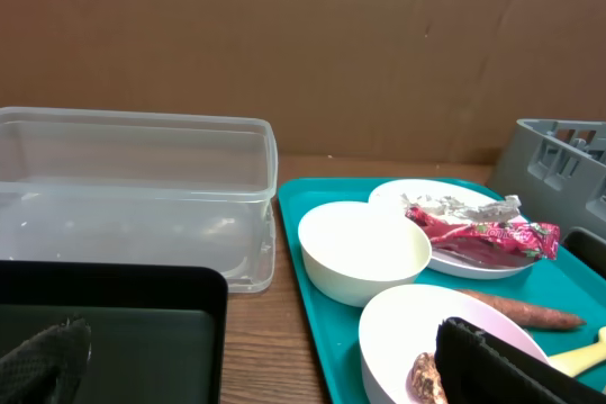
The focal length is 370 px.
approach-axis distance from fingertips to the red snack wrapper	21.5 cm.
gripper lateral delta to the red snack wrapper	Right: 21.5 cm.
